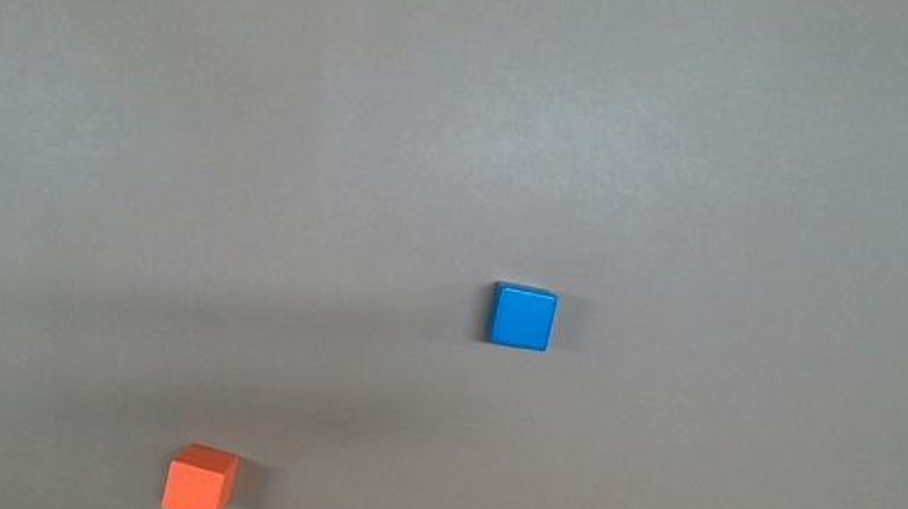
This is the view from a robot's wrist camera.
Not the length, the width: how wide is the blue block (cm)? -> 5.1 cm
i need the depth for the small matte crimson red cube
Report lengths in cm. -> 60.7 cm
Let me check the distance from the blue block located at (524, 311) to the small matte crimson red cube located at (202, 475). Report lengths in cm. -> 32.3 cm
